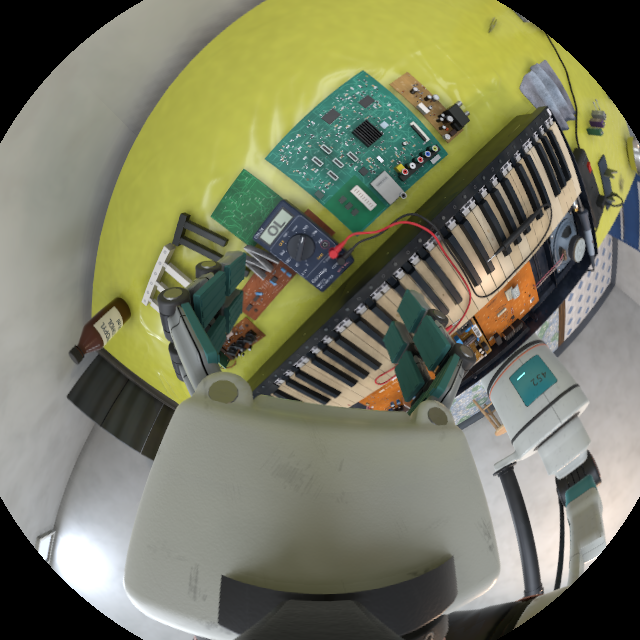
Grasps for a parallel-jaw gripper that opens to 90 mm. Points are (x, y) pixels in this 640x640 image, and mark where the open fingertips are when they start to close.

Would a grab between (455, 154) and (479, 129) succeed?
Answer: No

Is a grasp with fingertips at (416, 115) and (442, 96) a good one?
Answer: Yes

